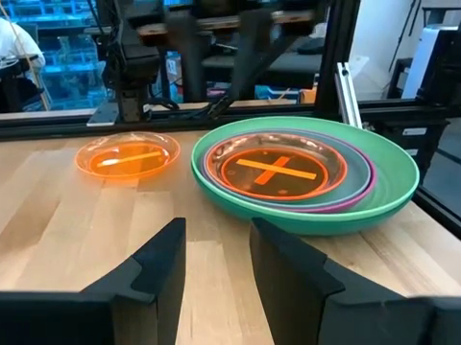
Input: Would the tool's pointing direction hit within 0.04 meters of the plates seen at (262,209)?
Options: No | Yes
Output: No
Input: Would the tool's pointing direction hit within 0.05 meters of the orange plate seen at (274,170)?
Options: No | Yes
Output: No
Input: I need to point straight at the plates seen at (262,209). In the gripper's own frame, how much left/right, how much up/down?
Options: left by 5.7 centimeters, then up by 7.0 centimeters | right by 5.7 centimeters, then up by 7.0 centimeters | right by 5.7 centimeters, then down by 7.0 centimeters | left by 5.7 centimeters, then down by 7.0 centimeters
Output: right by 5.7 centimeters, then down by 7.0 centimeters
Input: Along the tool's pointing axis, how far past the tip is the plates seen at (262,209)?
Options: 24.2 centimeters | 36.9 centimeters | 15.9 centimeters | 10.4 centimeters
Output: 15.9 centimeters
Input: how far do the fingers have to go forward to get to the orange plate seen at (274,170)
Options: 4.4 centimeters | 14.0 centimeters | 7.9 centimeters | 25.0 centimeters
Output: 25.0 centimeters
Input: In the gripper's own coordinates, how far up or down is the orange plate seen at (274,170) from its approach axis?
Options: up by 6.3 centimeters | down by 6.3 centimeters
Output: down by 6.3 centimeters
